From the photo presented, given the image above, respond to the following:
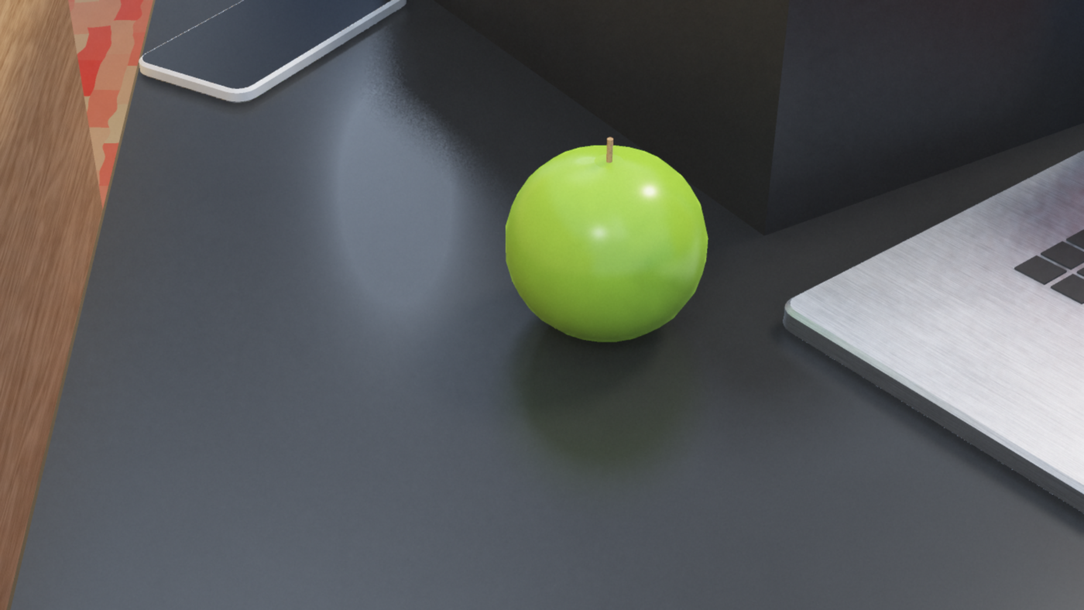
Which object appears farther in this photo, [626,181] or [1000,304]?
[1000,304]

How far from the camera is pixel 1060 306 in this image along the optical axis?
680 millimetres

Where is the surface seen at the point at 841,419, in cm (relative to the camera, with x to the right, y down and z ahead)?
(11.8, 4.5, 63.4)

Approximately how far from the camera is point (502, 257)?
728 millimetres

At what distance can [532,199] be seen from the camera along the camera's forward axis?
2.114 ft

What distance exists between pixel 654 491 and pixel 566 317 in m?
0.086

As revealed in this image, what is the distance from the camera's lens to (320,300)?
698mm

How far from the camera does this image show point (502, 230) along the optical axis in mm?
748

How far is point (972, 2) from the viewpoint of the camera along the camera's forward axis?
2.449 ft

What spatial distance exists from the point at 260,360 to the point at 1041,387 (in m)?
0.314

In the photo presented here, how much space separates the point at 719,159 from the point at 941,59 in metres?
0.114

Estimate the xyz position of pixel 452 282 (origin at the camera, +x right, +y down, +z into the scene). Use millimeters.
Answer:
(-40, -10, 710)

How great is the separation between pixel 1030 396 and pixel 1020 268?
9.3 cm

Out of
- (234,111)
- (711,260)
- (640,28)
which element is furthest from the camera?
(234,111)

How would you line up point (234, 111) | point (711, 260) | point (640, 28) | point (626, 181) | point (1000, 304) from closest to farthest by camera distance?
1. point (626, 181)
2. point (1000, 304)
3. point (711, 260)
4. point (640, 28)
5. point (234, 111)

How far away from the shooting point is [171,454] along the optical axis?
0.611 metres

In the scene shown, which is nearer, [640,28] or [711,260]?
[711,260]

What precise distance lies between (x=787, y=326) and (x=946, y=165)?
17.0cm

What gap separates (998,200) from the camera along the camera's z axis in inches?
29.60

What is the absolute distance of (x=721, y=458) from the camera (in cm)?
61.3

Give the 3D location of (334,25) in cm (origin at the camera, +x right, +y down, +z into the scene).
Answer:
(-11.8, -15.8, 91.1)

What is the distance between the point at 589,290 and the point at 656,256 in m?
0.029
